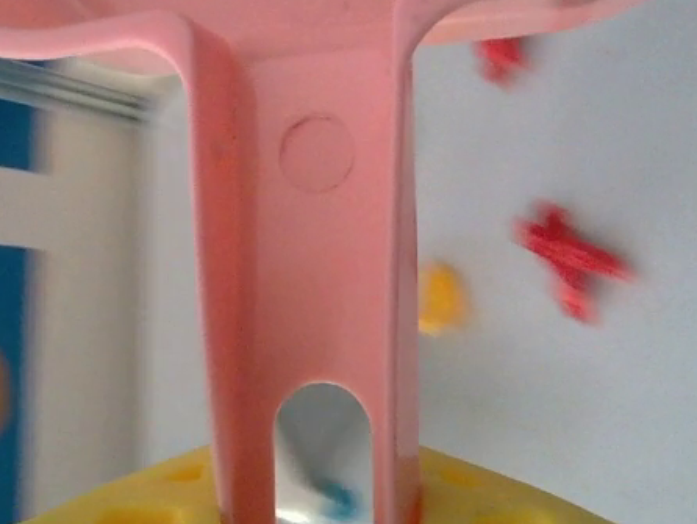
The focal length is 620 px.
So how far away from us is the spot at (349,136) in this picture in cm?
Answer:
From the viewpoint of this photo, the spot at (349,136) is 7.2 cm away.
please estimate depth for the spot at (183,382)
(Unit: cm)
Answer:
The spot at (183,382) sits 73.9 cm from the camera.
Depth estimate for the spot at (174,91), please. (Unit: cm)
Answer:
The camera sees the spot at (174,91) at a depth of 84.6 cm.
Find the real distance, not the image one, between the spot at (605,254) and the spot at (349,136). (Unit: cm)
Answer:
The direct distance between the spot at (605,254) and the spot at (349,136) works out to 32.1 cm.
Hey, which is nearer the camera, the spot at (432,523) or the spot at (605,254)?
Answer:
In this photo, of the spot at (432,523) and the spot at (605,254), the one closer to the camera is the spot at (432,523).
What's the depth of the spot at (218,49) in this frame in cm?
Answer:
The camera is separated from the spot at (218,49) by 7.2 cm.
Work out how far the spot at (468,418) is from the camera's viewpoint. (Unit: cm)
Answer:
The spot at (468,418) lies at roughly 42.3 cm from the camera.
